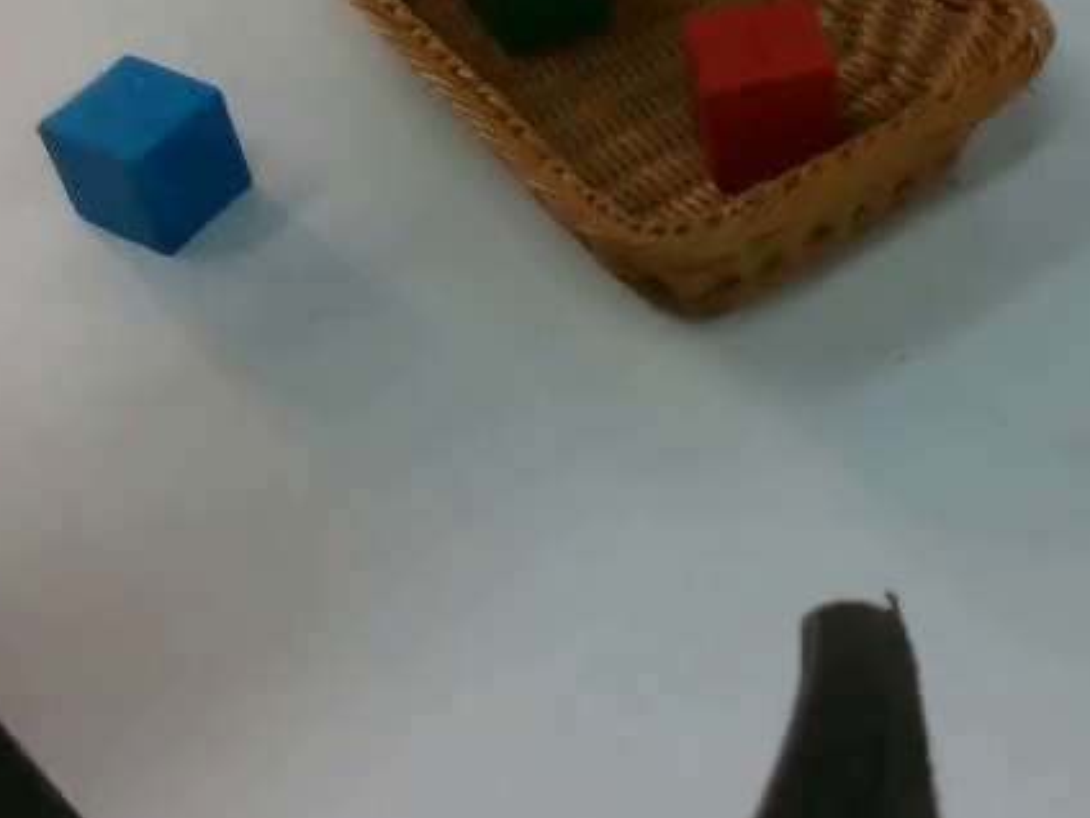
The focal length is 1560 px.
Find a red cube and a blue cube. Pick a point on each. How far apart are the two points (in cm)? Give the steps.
Red cube: pixel (759, 60), depth ≈ 56.8 cm
Blue cube: pixel (142, 145), depth ≈ 58.1 cm
Difference across the image ≈ 22.9 cm
Depth difference = 58.1 - 56.8 = 1.3 cm
Total distance = √(difference across the image² + depth difference²) = √(22.9² + 1.3²) = 22.9 cm
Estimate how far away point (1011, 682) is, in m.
0.461
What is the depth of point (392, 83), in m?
0.676
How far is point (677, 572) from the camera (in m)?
0.494
